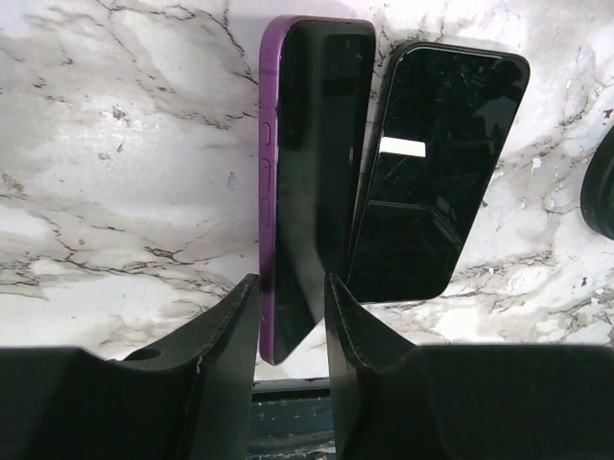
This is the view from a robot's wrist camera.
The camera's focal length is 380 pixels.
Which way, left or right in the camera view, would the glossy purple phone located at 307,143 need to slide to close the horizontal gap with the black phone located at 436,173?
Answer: Right.
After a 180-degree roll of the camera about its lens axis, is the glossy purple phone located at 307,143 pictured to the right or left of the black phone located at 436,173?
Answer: Right.
